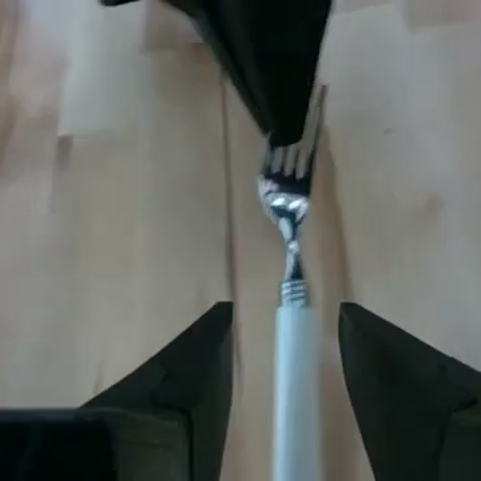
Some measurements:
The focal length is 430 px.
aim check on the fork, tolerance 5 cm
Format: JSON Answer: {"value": true}
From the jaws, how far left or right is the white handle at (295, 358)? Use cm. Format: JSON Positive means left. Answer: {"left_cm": -0.6}
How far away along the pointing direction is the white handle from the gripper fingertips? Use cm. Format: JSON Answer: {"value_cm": 2.7}
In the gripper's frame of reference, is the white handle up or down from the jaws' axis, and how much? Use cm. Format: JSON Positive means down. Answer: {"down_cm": 3.0}
